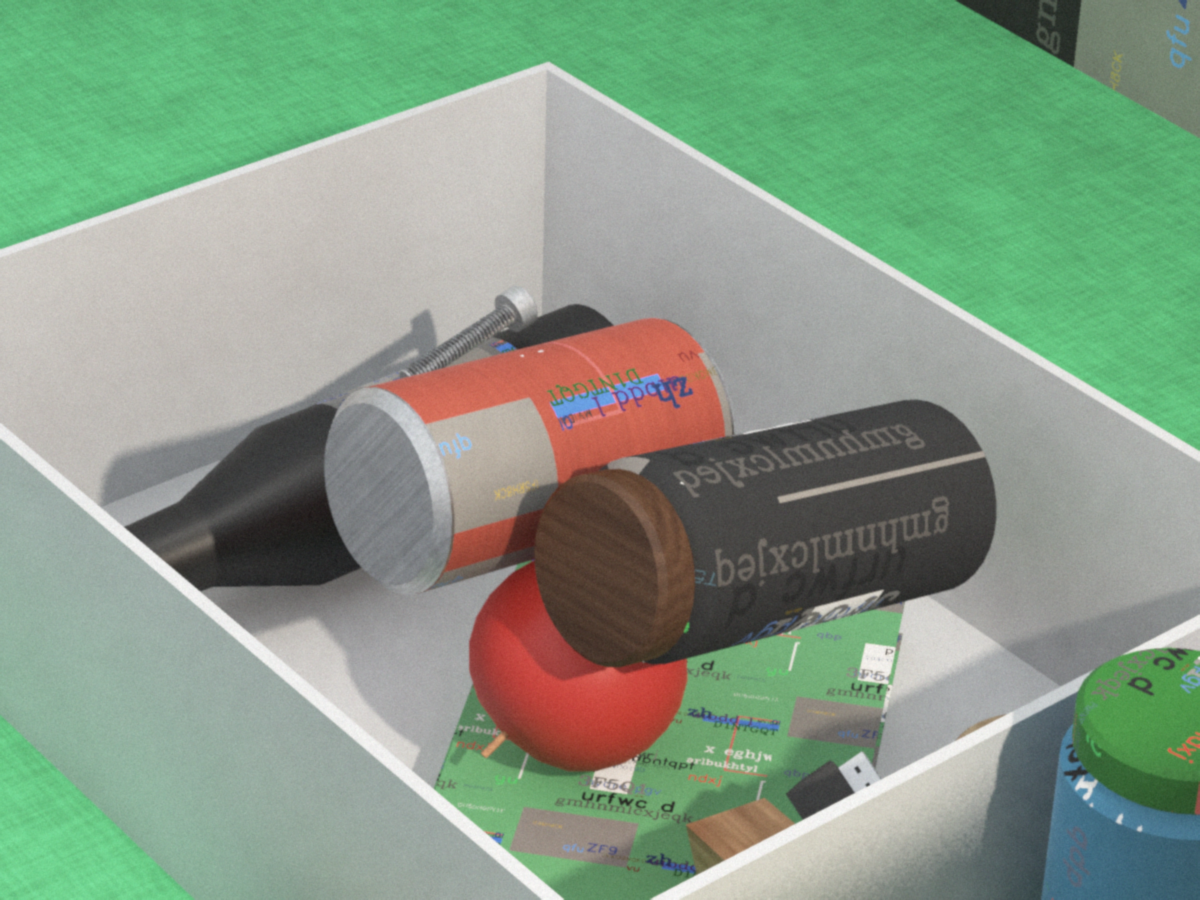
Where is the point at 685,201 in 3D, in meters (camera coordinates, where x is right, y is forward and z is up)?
(0.031, 1.266, 0.091)

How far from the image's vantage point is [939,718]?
1.17 m

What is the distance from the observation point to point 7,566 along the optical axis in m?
1.12

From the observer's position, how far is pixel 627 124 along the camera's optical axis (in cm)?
127.8

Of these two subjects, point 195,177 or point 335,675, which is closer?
point 335,675

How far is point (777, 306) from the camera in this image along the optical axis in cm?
124.3

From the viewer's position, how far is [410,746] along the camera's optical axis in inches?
45.29

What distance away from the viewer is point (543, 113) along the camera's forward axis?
4.323 feet

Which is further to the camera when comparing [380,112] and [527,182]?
[380,112]

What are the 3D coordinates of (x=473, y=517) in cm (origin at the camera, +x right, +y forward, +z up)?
(-3.9, 105.3, -2.1)

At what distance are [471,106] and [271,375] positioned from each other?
125 mm

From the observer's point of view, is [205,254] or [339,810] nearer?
[339,810]

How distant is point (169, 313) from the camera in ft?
4.07

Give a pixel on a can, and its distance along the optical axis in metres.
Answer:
(506, 445), 1.061 metres

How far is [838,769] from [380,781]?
14.9 centimetres

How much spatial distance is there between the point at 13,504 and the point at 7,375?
12.0cm

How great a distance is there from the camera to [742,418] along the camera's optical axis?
128.3 cm

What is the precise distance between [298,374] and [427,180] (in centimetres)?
8.7
